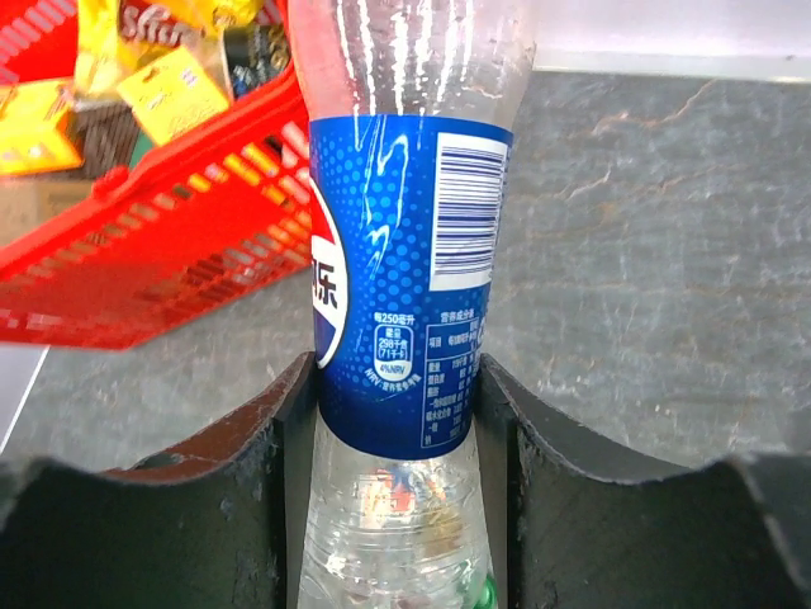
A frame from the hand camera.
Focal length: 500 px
[request] Provide the 3D position vector of the bottle in the camera's frame, axes x right, y down, z forward, in cm.
[reply] (0.2, -4.4, 9.8)
[request] Please state where the blue label is relative to the camera as three numbers (x, y, z) in cm, using axes x right, y down, z forward.
[reply] (0.1, -2.5, 10.3)
